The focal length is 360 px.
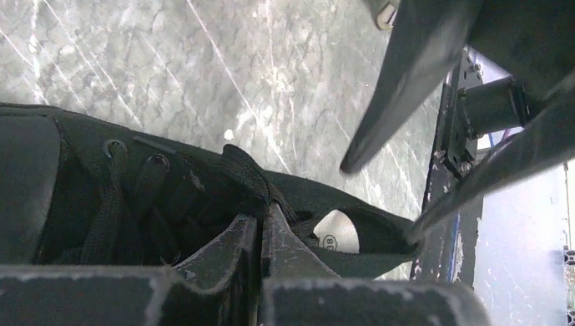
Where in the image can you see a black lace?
[247, 169]

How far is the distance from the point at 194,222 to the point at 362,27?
11.38 inches

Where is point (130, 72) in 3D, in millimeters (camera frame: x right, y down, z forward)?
(-85, -49, 193)

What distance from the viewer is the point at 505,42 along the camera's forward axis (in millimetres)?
140

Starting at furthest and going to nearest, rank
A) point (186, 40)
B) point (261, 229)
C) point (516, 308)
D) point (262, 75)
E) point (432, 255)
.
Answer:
point (516, 308), point (432, 255), point (262, 75), point (186, 40), point (261, 229)

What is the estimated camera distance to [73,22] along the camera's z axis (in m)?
0.178

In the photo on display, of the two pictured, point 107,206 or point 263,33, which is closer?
point 107,206

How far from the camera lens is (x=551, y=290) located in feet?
2.022

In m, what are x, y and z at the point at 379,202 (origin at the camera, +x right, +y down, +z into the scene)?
(0.082, 0.036, 0.325)

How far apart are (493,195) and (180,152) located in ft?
1.620

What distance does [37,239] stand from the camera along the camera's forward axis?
0.118 m

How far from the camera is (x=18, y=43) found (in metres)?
0.160

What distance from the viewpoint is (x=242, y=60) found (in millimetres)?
248

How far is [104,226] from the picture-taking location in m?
0.128

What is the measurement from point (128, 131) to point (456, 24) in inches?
5.04

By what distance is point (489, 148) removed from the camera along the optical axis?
47.8cm

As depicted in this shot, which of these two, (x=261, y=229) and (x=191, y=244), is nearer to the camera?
(x=261, y=229)

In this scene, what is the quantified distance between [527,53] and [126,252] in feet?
0.549
